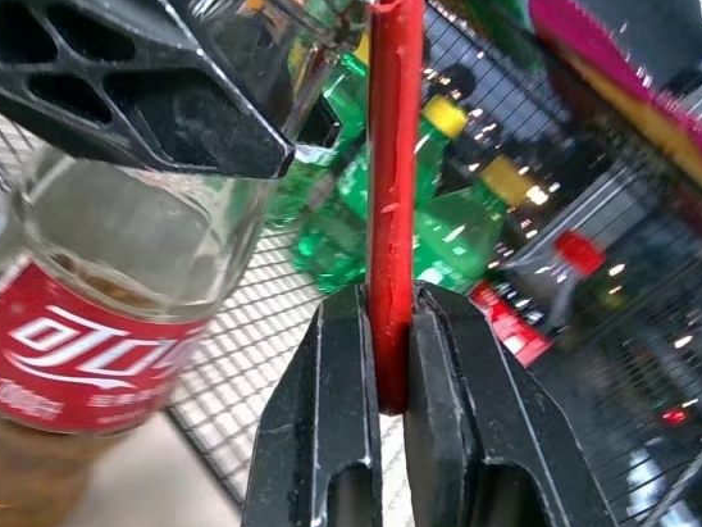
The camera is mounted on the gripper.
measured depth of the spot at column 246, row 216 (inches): 4.3
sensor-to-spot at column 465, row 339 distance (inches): 3.0
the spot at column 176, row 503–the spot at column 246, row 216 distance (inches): 5.4
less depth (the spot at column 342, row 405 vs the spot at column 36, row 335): spot at column 342, row 405
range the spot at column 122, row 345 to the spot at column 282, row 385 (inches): 1.9
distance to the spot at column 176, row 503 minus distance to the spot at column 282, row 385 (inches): 4.7
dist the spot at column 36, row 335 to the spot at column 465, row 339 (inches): 3.2
